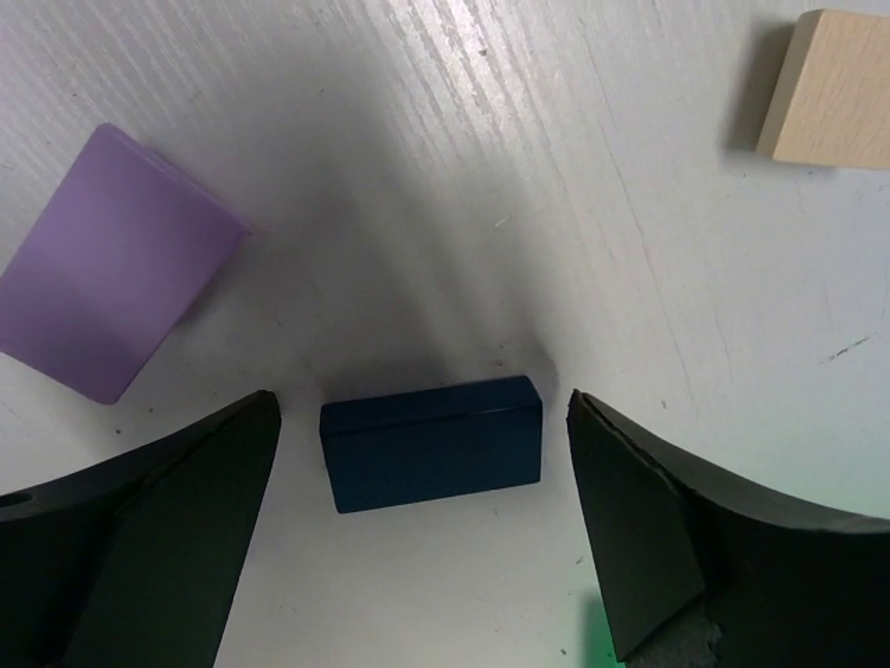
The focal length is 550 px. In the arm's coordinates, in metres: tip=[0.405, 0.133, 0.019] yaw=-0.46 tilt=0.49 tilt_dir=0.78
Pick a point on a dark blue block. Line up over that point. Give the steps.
Dark blue block: pixel (431, 443)
Where the gripper would land: (422, 402)
Gap right in the image ≈ 0.001 m
Gap up in the image ≈ -0.007 m
Image right, in the arm's axes = (cos(yaw), sin(yaw)) = (cos(-0.46), sin(-0.46)) = (0.896, -0.444)
Image up, in the arm's axes = (-sin(yaw), cos(yaw)) = (0.444, 0.896)
Move = gap right * image right + gap up * image up = 0.001 * (0.896, -0.444) + (-0.007) * (0.444, 0.896) = (-0.002, -0.007) m
Goal = tip + move = (0.405, 0.133) + (-0.002, -0.007) = (0.403, 0.126) m
Length of the move = sqrt((-0.002)^2 + (-0.007)^2) = 0.007 m
Lined up to begin with (within 0.02 m)? 0.007 < 0.02, so yes
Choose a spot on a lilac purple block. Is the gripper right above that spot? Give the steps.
Lilac purple block: pixel (117, 265)
Where the gripper would land: (422, 402)
Gap right in the image ≈ -0.062 m
Gap up in the image ≈ 0.048 m
Image right, in the arm's axes = (cos(yaw), sin(yaw)) = (cos(-0.46), sin(-0.46)) = (0.896, -0.444)
Image up, in the arm's axes = (-sin(yaw), cos(yaw)) = (0.444, 0.896)
Move = gap right * image right + gap up * image up = -0.062 * (0.896, -0.444) + 0.048 * (0.444, 0.896) = (-0.034, 0.071) m
Goal = tip + move = (0.405, 0.133) + (-0.034, 0.071) = (0.371, 0.204) m
Length of the move = sqrt((-0.034)^2 + 0.071^2) = 0.079 m
Lined up (within 0.02 m)? 0.079 >= 0.02, so no
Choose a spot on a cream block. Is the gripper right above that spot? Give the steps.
Cream block: pixel (830, 91)
Where the gripper would land: (422, 402)
Gap right in the image ≈ 0.086 m
Gap up in the image ≈ 0.079 m
Image right, in the arm's axes = (cos(yaw), sin(yaw)) = (cos(-0.46), sin(-0.46)) = (0.896, -0.444)
Image up, in the arm's axes = (-sin(yaw), cos(yaw)) = (0.444, 0.896)
Move = gap right * image right + gap up * image up = 0.086 * (0.896, -0.444) + 0.079 * (0.444, 0.896) = (0.112, 0.033) m
Goal = tip + move = (0.405, 0.133) + (0.112, 0.033) = (0.517, 0.166) m
Length of the move = sqrt(0.112^2 + 0.033^2) = 0.117 m
Lined up (within 0.02 m)? 0.117 >= 0.02, so no
